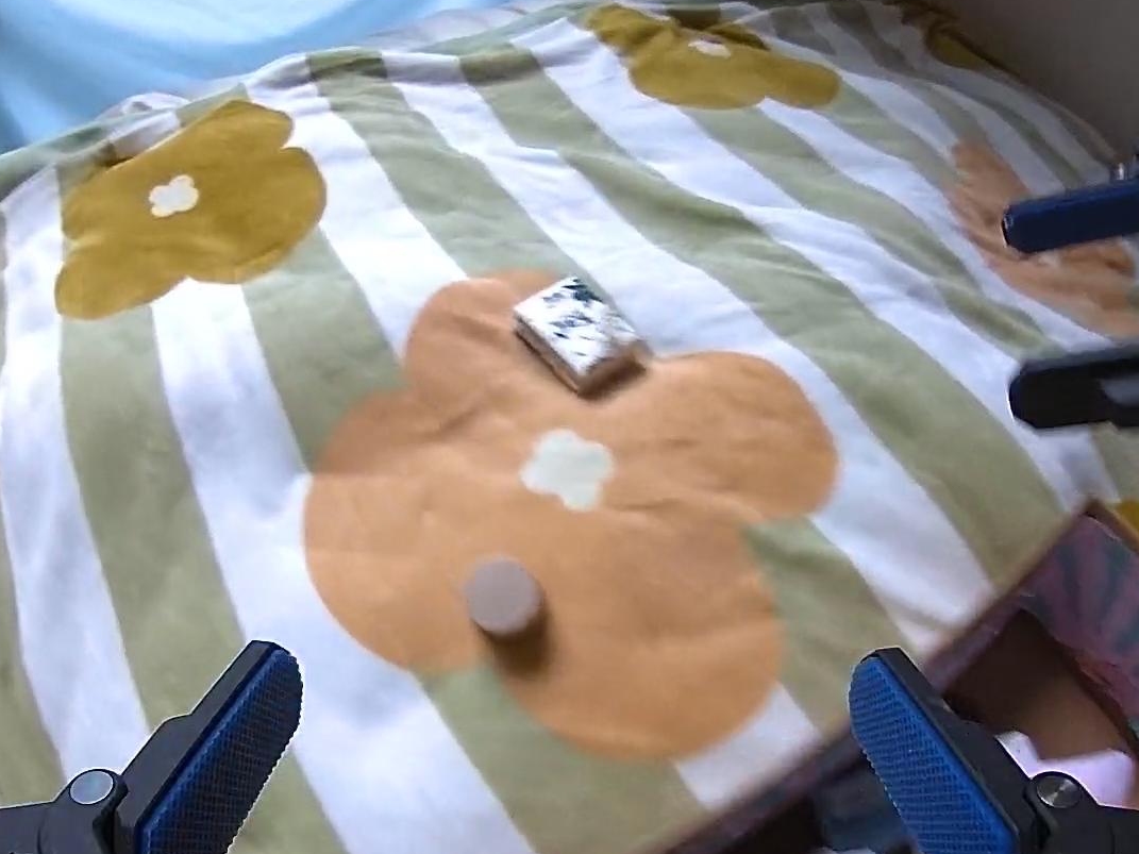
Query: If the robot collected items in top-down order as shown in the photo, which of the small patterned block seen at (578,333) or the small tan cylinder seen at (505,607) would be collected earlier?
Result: the small patterned block
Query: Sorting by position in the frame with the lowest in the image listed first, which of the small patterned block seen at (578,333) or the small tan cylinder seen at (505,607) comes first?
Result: the small tan cylinder
